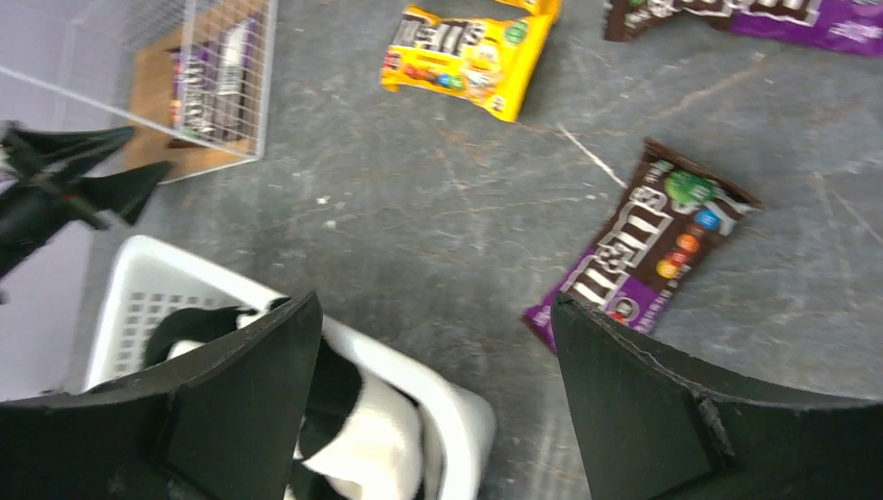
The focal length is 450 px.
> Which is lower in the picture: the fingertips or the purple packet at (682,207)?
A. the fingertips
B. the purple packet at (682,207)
A
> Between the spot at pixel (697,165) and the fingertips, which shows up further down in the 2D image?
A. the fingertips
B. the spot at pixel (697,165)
A
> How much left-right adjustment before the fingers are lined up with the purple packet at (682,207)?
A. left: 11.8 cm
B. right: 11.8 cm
B
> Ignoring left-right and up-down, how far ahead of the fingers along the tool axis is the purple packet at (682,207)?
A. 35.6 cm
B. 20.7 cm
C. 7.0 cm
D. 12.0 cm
C
